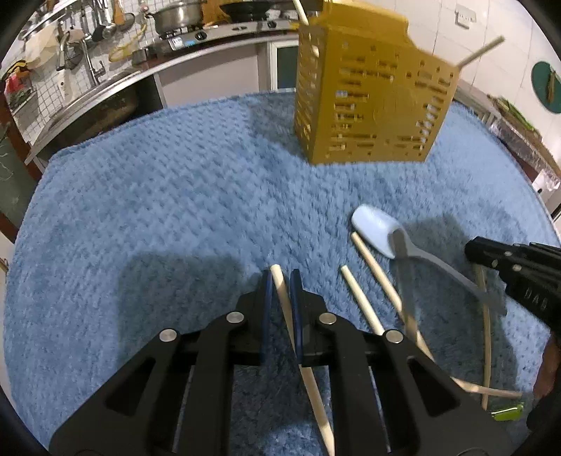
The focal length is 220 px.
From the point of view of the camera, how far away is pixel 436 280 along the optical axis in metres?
0.135

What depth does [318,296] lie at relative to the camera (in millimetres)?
95

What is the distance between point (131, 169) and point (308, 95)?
0.207m

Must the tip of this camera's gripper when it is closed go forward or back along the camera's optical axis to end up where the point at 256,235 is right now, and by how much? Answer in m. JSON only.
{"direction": "forward", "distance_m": 0.027}

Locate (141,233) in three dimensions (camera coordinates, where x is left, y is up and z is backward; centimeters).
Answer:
(11.8, -0.8, -15.7)

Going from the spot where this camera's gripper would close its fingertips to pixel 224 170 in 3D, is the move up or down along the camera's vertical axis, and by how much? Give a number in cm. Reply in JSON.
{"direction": "up", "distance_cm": 8.5}

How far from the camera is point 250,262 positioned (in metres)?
0.146

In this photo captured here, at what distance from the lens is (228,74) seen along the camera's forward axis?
864 mm

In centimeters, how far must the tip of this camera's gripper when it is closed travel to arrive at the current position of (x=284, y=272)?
1.2

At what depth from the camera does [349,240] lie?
0.156 metres

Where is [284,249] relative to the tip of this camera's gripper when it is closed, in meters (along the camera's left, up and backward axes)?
(-0.003, 0.017, -0.021)

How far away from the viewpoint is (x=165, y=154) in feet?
0.704

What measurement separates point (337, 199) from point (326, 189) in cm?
1.3

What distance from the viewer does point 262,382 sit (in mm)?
102

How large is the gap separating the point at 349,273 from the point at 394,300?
3.9 centimetres

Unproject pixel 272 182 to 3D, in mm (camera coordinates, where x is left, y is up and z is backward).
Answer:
(7, 36, -187)

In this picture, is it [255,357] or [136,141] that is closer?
[255,357]

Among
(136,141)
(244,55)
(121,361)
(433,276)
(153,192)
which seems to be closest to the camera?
(121,361)

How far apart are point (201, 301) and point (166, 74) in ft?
3.044

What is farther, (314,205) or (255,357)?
(314,205)

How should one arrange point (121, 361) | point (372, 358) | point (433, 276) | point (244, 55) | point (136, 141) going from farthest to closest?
point (244, 55) → point (136, 141) → point (433, 276) → point (121, 361) → point (372, 358)

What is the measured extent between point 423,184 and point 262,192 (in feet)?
0.557

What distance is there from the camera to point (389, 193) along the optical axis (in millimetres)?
183

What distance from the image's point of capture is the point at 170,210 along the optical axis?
0.559 ft

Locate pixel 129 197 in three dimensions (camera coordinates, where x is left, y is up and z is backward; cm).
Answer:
(15.2, 2.6, -17.9)

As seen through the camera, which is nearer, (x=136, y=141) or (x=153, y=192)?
(x=153, y=192)

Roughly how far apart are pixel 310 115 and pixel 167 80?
850 mm
